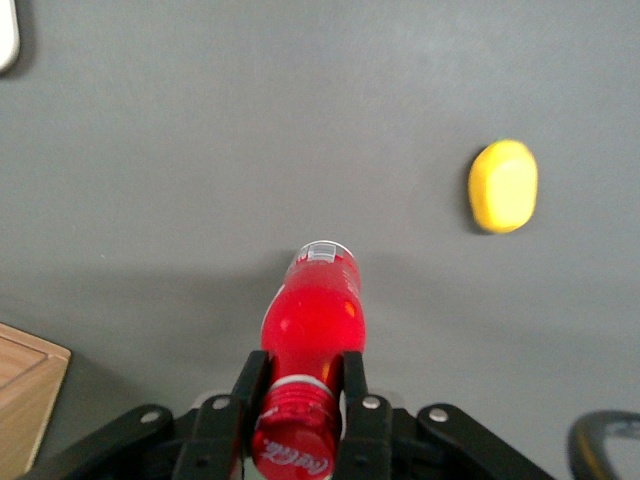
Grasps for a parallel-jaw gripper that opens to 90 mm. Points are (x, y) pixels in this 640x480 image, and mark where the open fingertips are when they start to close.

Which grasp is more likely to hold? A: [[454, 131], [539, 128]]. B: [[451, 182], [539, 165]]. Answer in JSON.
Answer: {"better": "B", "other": "slips"}

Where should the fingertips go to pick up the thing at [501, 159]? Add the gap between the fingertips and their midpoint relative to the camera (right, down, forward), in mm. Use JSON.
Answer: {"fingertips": [[491, 234], [500, 136]], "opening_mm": 90, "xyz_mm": [159, -50, 356]}

